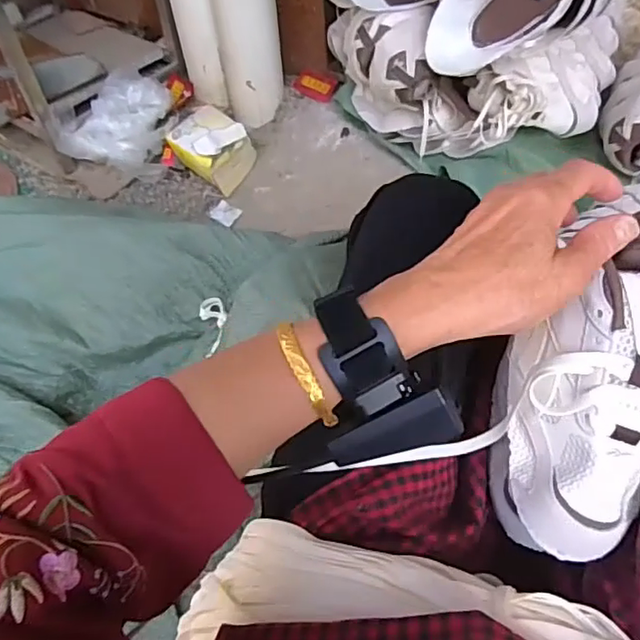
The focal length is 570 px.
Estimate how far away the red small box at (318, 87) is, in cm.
113.2
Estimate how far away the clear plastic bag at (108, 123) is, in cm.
107.0
